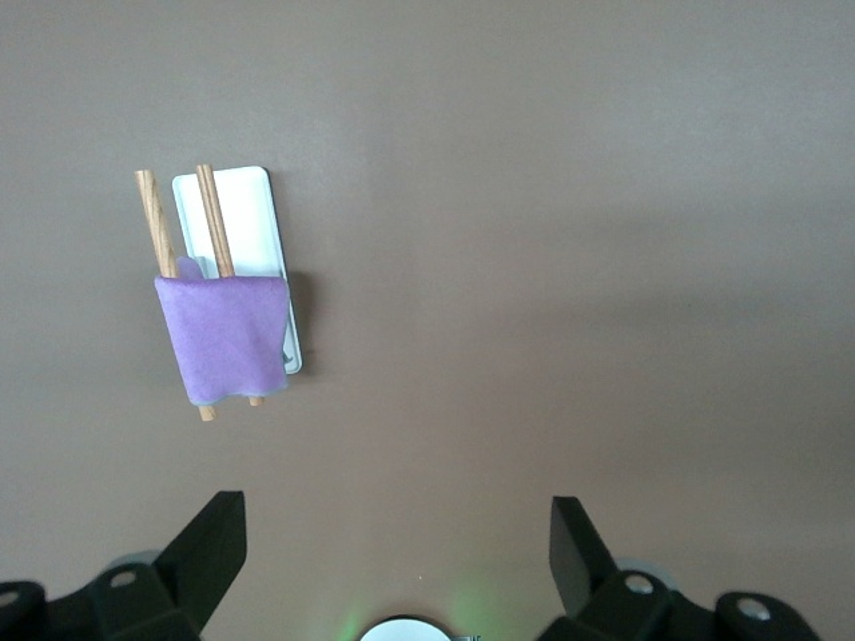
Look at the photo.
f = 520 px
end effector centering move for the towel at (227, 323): Left: 18.4 cm, up: 3.6 cm
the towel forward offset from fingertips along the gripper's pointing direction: 33.1 cm
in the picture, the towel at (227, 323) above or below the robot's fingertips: Above
